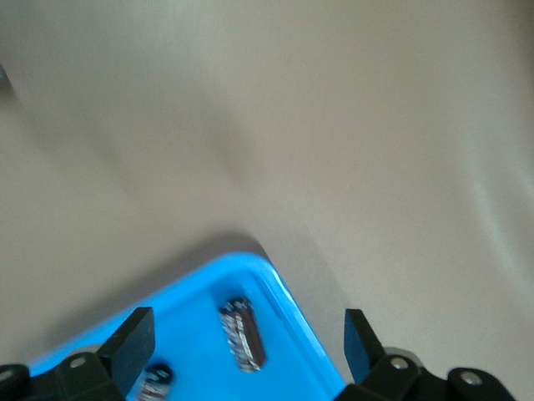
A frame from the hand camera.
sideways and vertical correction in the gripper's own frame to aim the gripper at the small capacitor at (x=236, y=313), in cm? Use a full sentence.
The in-plane displacement from the gripper axis to the small capacitor at (x=236, y=313) amounts to 2.0 centimetres to the left and 4.7 centimetres down.
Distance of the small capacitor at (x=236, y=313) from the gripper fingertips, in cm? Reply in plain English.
Straight-line range from the fingertips to the small capacitor at (x=236, y=313): 13.1 centimetres.
